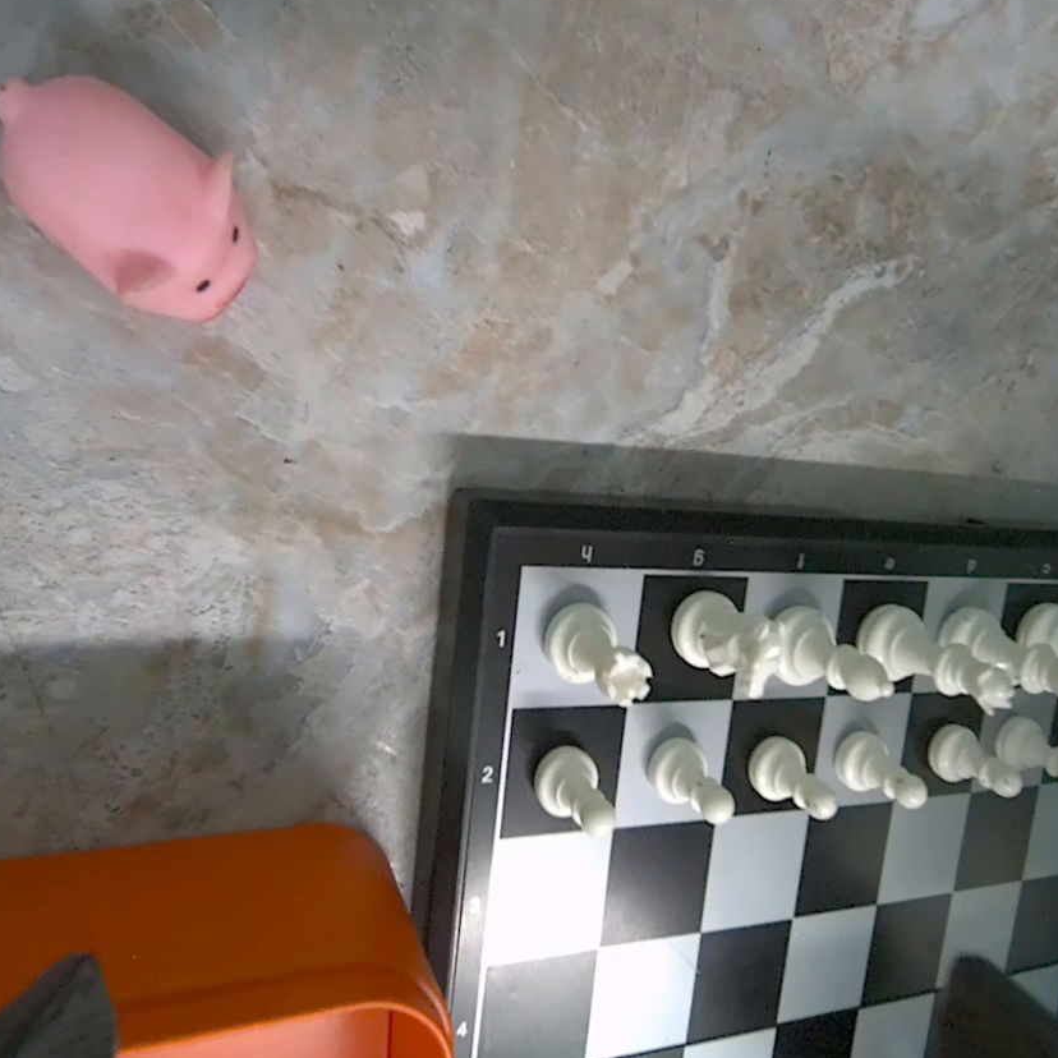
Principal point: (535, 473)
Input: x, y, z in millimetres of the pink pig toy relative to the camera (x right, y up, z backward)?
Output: (-73, 53, -152)
